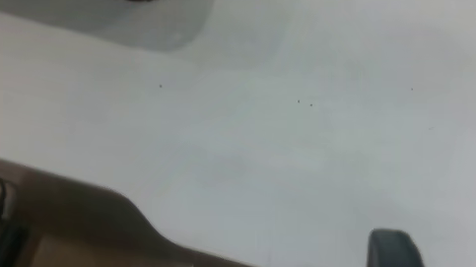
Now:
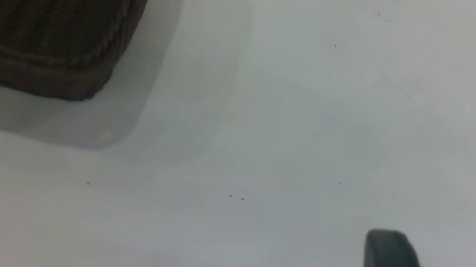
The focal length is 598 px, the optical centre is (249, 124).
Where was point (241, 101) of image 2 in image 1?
[313, 0]
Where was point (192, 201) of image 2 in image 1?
[261, 106]
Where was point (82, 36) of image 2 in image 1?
out of view
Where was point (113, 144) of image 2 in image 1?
[183, 47]
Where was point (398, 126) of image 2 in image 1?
out of view
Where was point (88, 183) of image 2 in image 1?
[160, 87]
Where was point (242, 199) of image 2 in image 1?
[311, 105]
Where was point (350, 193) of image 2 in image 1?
[423, 99]
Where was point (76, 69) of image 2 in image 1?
out of view
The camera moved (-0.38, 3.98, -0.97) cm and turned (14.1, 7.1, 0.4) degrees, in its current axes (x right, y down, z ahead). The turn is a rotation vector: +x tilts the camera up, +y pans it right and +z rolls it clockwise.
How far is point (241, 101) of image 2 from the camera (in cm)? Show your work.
Same point in image 1: (313, 0)
Lens distortion: small
With the camera's turn undone = (313, 0) rotated by (-14.1, -7.1, -0.4) degrees = (237, 149)
Disparity in y = 149 - 101 = 48 px
Pixels from centre = 149 - 124 = 25 px
Depth = (focal length · move down - pixels from centre · move ahead) / disparity = (598 · 3.98 - 25 · (-0.97)) / 48 = (2380.04 - (-24.25)) / 48 = 2404.29 / 48 = 50.1 cm
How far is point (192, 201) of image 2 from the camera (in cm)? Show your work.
Same point in image 1: (261, 106)
Lens distortion: small
With the camera's turn undone = (261, 106) rotated by (-14.1, -7.1, -0.4) degrees = (186, 256)
Disparity in y = 256 - 201 = 55 px
Pixels from centre = 256 - 124 = 132 px
Depth = (focal length · move down - pixels from centre · move ahead) / disparity = (598 · 3.98 - 132 · (-0.97)) / 55 = (2380.04 - (-128.04)) / 55 = 2508.08 / 55 = 45.6 cm
